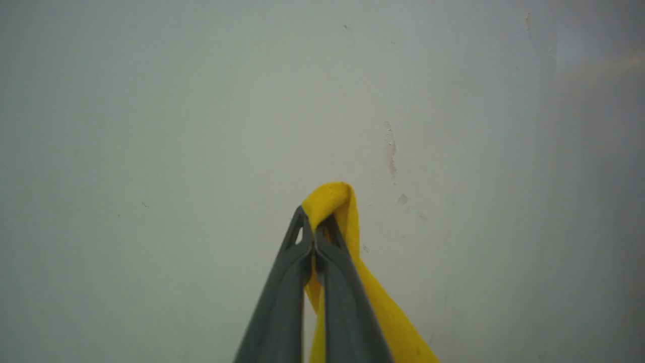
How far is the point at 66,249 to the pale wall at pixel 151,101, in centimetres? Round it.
22 centimetres.
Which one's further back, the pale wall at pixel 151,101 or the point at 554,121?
The point at 554,121.
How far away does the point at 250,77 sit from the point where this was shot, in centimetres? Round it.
34 centimetres.
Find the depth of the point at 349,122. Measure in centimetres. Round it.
36 centimetres.
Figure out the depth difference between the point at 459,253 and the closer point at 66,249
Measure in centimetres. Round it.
9 centimetres.
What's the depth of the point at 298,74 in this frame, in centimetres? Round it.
35 centimetres.
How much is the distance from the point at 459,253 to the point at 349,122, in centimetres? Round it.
27 centimetres.
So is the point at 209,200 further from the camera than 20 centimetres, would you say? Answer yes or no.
Yes.
